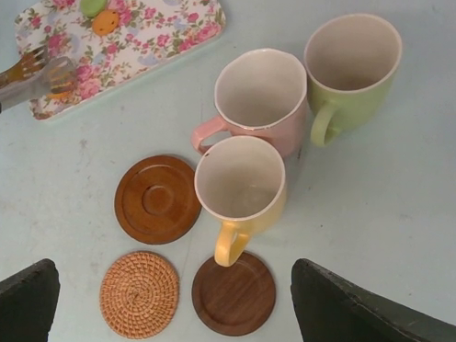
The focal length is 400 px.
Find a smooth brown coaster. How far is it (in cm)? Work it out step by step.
Location: (234, 290)
Opposite edges: (193, 302), (275, 288)
Apparent span = √((275 − 193)² + (302 − 288)²) = 83 px
Actual span ≈ 8.8 cm
Depth = focal length × actual span / apparent span = 400 × 8.8 / 83 = 42.4 cm
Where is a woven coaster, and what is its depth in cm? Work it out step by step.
Location: (140, 286)
Opposite edges: (139, 252), (139, 338)
Apparent span = 338 − 252 = 86 px
Actual span ≈ 9.8 cm
Depth = focal length × actual span / apparent span = 400 × 9.8 / 86 = 45.6 cm
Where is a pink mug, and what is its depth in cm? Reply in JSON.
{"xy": [261, 80], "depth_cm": 38.7}
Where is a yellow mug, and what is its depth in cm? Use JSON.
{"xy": [240, 172], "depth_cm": 40.5}
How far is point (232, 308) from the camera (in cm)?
41.8
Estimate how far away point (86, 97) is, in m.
0.554
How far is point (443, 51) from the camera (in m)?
0.423
